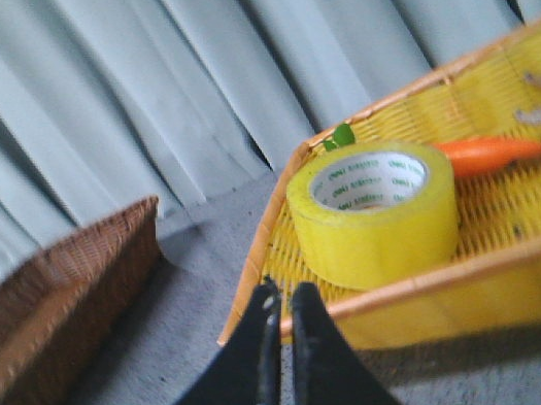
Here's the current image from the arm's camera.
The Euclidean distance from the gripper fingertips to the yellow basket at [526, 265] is 13.8 centimeters.
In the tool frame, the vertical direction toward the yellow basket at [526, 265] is down.
